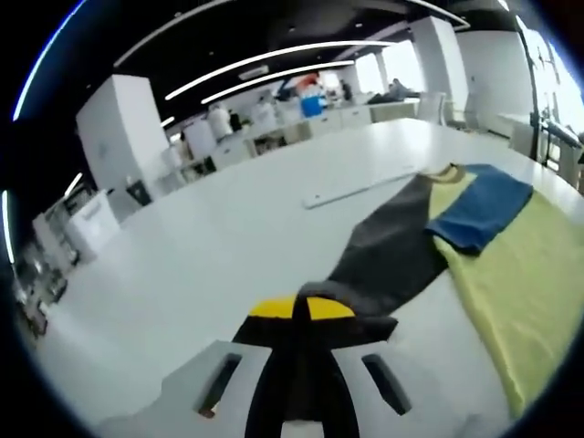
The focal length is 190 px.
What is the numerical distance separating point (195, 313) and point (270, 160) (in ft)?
2.06

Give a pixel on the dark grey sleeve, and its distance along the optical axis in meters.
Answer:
(393, 242), 0.216 meters

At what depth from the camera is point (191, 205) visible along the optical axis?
0.57 m

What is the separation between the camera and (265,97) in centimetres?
535.2

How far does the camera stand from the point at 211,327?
183mm

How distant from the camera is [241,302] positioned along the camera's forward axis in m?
0.21

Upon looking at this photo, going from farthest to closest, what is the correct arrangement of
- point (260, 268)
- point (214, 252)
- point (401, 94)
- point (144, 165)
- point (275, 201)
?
1. point (401, 94)
2. point (144, 165)
3. point (275, 201)
4. point (214, 252)
5. point (260, 268)

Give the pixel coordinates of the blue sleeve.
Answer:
(480,210)

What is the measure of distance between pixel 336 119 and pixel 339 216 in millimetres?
2097

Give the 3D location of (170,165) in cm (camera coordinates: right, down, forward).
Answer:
(-157.5, -60.1, 193.7)

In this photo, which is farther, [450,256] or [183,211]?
[183,211]

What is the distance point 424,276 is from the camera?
165 millimetres

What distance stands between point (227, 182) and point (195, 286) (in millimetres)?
458

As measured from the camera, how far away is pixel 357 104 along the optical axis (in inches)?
92.85

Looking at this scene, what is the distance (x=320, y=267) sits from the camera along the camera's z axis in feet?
0.74

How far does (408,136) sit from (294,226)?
577mm

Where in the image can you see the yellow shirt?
[520,282]

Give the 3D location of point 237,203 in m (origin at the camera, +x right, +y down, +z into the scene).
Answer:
(-0.149, -0.026, 0.456)

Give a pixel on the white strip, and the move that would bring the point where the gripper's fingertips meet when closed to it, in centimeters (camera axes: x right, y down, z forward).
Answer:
[356,187], offset (11.4, -10.4, 24.1)

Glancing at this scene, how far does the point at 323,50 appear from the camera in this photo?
4.40 m

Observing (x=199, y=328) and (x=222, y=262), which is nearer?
(x=199, y=328)
